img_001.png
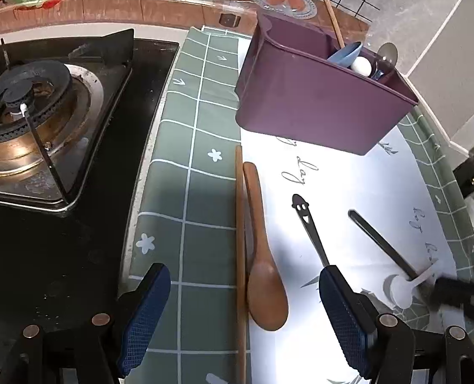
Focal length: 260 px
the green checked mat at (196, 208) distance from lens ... 19.9 cm.
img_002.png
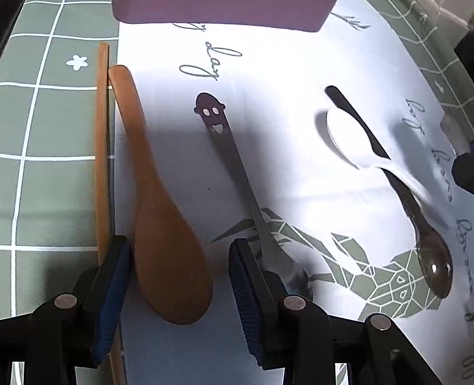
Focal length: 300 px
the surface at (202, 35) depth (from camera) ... 19.3 cm.
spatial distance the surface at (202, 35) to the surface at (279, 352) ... 20.0 cm.
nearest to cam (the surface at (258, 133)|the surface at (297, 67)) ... The surface at (258, 133).
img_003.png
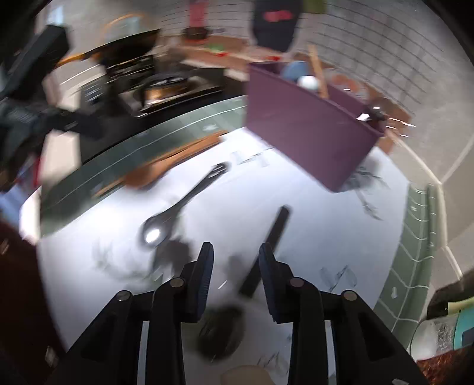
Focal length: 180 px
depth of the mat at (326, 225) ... 18.5 cm.
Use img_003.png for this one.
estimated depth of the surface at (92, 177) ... 19.0 cm.
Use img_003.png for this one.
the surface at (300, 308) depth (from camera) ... 6.0 cm.
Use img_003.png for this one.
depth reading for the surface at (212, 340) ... 11.3 cm.
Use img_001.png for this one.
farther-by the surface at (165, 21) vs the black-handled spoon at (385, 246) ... 12.1 cm.
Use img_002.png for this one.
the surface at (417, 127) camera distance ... 21.6 cm.
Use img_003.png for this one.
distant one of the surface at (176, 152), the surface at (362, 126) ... The surface at (176, 152).
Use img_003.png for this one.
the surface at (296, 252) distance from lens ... 16.5 cm.
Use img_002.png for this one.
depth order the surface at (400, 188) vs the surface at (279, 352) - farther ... The surface at (400, 188).
